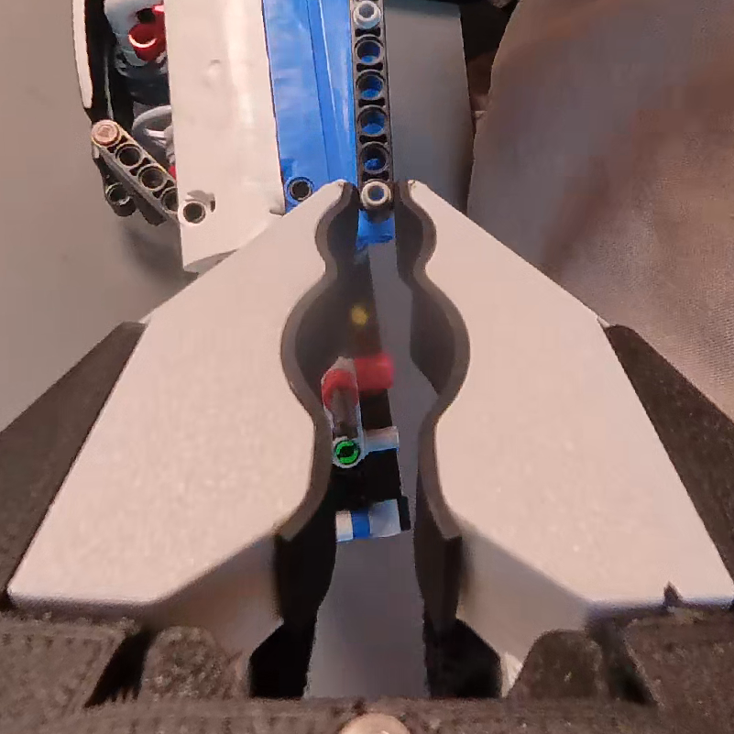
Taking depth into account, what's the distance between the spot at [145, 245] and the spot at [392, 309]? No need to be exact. The actual distance between the spot at [145, 245] and the spot at [392, 309] is close to 10 centimetres.
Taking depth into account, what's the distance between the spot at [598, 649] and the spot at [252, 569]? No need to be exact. The actual distance between the spot at [598, 649] and the spot at [252, 569] is close to 3 centimetres.
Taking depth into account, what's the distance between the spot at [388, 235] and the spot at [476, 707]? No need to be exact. The actual distance between the spot at [388, 235] and the spot at [476, 707] is close to 11 centimetres.
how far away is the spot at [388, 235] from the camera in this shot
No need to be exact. The z-distance from the camera to the spot at [388, 235] is 15 centimetres.
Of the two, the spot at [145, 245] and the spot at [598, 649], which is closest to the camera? From the camera's viewpoint, the closer of the spot at [145, 245] and the spot at [598, 649] is the spot at [598, 649].
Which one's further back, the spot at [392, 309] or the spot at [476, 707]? As for the spot at [392, 309] and the spot at [476, 707], the farther away is the spot at [392, 309].
